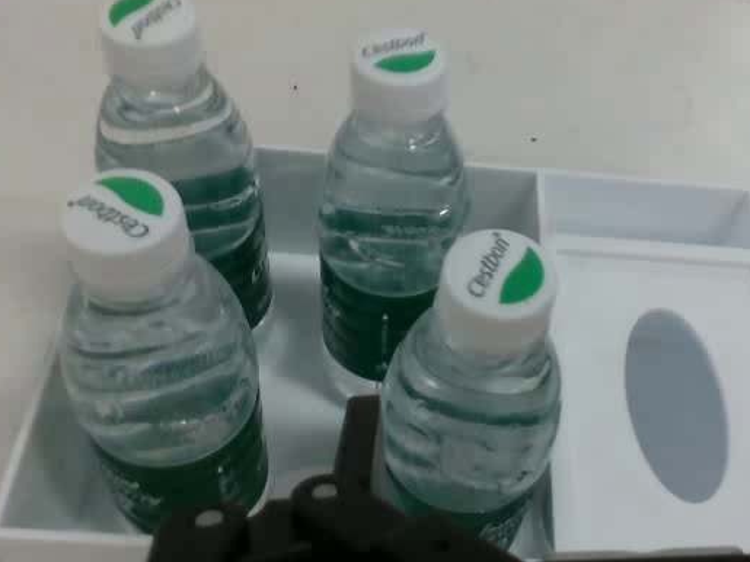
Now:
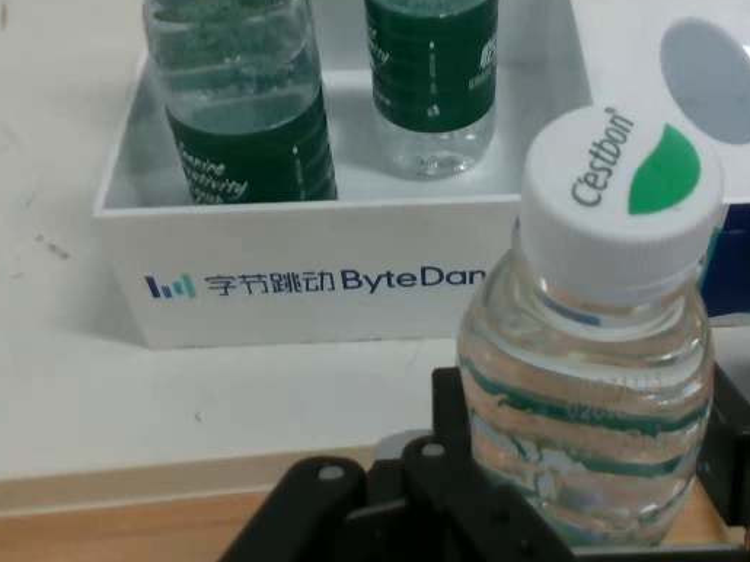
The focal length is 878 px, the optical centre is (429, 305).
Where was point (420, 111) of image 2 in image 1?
[367, 367]
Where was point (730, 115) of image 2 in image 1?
[689, 456]
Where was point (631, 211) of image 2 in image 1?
moved
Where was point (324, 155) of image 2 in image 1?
[254, 451]
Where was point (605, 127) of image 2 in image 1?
moved
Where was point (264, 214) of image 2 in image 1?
hidden
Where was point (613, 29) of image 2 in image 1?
[582, 313]
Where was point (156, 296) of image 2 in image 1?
out of view
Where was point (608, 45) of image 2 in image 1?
[574, 335]
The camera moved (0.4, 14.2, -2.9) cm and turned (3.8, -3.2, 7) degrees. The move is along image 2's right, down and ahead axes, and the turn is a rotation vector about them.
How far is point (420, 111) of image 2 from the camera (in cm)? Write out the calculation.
In image 1: (367, 367)
Lens distortion: small
Corrected for the turn = (367, 367) rotated by (-3.8, 3.2, -7) degrees = (427, 430)
Shift in y = 430 - 111 = 319 px
Pixels from centre = 430 - 305 = 125 px
Depth = (focal length × move down - pixels from centre × move ahead) / shift = (878 × 14.2 - 125 × (-2.9)) / 319 = (12467.6 - (-362.5)) / 319 = 12830.1 / 319 = 40.2 cm
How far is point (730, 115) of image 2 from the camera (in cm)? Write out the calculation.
In image 1: (689, 456)
Lens distortion: small
Corrected for the turn = (689, 456) rotated by (-3.8, 3.2, -7) degrees = (768, 483)
Shift in y = 483 - 115 = 368 px
Pixels from centre = 483 - 305 = 178 px
Depth = (focal length × move down - pixels from centre × move ahead) / shift = (878 × 14.2 - 178 × (-2.9)) / 368 = (12467.6 - (-516.2)) / 368 = 12983.8 / 368 = 35.3 cm
